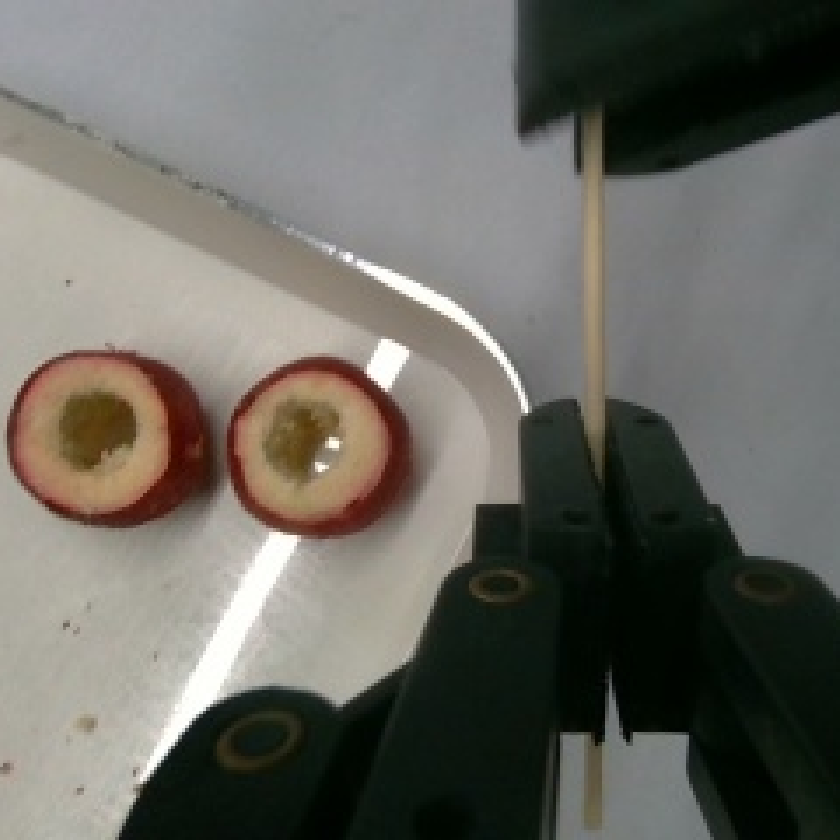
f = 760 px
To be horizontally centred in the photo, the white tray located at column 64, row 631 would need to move right.
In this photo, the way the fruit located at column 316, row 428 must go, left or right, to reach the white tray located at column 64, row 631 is left.
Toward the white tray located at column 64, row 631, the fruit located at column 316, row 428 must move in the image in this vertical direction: down.
